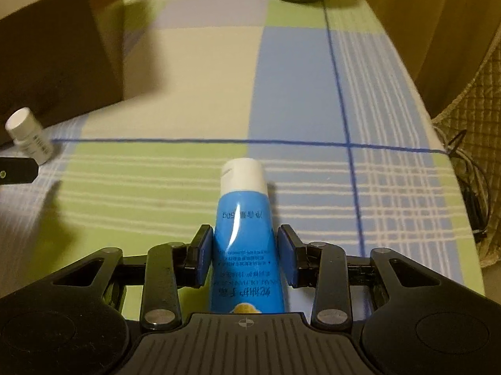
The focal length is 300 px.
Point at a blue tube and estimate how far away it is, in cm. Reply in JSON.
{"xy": [245, 275], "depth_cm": 11.4}
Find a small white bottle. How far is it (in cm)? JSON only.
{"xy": [22, 126], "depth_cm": 18.1}
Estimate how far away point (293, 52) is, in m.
0.276
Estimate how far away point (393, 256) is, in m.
0.081
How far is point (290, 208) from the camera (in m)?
0.181
